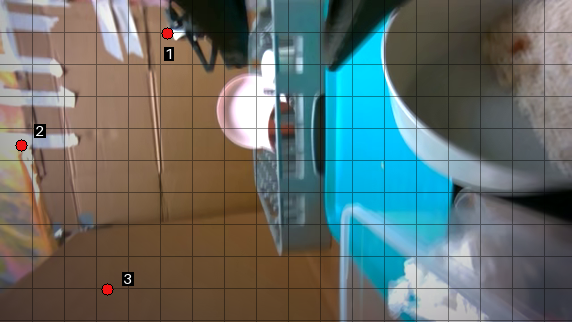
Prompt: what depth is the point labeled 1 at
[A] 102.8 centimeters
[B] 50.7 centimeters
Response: [A]

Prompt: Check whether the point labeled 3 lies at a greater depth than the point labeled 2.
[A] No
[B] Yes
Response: [A]

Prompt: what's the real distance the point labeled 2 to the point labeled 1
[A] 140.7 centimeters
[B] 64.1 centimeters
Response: [B]

